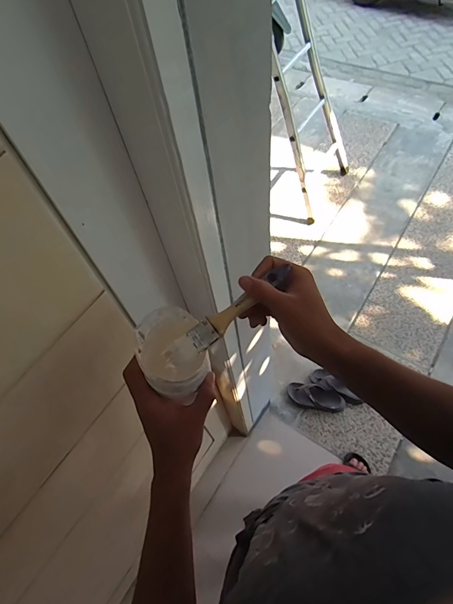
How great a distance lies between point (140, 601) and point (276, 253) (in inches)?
73.63

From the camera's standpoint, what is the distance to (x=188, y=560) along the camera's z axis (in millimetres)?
429

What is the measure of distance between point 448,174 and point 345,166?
69.4cm

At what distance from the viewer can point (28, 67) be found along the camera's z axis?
30.4cm

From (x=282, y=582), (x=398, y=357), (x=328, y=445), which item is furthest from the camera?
(x=398, y=357)

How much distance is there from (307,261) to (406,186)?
94.1 cm

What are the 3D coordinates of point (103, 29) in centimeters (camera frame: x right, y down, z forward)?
(-10.8, -23.8, 31.3)

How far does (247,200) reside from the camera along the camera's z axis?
552 mm

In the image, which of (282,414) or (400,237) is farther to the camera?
(400,237)

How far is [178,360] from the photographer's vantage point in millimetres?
396

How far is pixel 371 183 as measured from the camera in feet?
8.02

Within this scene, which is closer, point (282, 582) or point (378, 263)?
point (282, 582)

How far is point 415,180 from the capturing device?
2.40 metres

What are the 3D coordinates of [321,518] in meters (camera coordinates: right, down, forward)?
(0.087, 0.199, 0.329)

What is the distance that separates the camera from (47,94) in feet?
1.07

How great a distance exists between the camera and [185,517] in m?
0.44

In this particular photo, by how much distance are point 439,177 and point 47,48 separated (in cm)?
271.2

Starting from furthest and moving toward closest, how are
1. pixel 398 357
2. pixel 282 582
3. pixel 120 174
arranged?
pixel 398 357 > pixel 120 174 > pixel 282 582

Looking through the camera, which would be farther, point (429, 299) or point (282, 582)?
point (429, 299)

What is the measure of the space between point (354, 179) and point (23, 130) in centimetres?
249.6

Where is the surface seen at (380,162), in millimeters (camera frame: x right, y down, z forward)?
(1100, -1001, 2564)

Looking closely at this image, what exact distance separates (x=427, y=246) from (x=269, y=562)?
2233 mm

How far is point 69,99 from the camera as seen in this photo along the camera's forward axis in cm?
33.9
